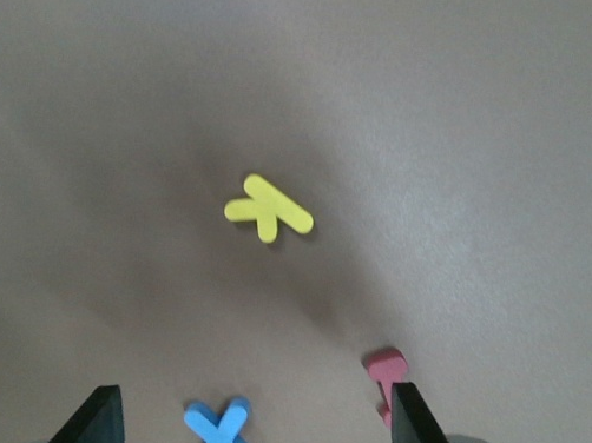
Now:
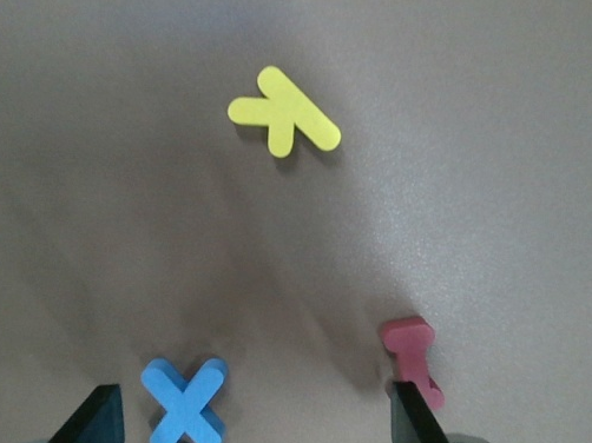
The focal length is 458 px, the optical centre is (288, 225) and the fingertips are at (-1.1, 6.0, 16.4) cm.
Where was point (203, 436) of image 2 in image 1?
out of view
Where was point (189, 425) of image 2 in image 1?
out of view
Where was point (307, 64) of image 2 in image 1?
[281, 167]
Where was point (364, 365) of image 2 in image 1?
[357, 393]
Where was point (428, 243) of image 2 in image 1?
[396, 292]
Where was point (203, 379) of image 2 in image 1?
[231, 415]
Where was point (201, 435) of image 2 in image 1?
out of view
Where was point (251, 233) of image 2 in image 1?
[254, 299]
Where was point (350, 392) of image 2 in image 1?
[349, 415]
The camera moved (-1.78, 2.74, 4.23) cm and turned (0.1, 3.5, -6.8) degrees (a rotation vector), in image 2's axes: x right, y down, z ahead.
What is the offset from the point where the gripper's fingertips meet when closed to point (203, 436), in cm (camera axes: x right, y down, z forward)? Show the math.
Match in image 1: out of view, so can't triangulate
Depth ≈ 15.8 cm
Right of the camera = (x - centre x) × depth / focal length = (203 - 288) × 15.8 / 458 = -2.9 cm
Down from the camera = (y - centre y) × depth / focal length = (436 - 225) × 15.8 / 458 = 7.3 cm
From the fingertips = (right, down, depth) - fingertips = (-2.9, 7.3, 15.8) - (-1.1, 6.0, 16.4) = (-1.8, 1.3, -0.6) cm
Between the fingers? maybe
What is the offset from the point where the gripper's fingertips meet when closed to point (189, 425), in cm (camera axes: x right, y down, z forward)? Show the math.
Match in image 1: out of view, so can't triangulate
Depth ≈ 15.7 cm
Right of the camera = (x - centre x) × depth / focal length = (189 - 288) × 15.7 / 458 = -3.4 cm
Down from the camera = (y - centre y) × depth / focal length = (425 - 225) × 15.7 / 458 = 6.9 cm
From the fingertips = (right, down, depth) - fingertips = (-3.4, 6.9, 15.7) - (-1.1, 6.0, 16.4) = (-2.3, 0.9, -0.7) cm
Between the fingers? maybe
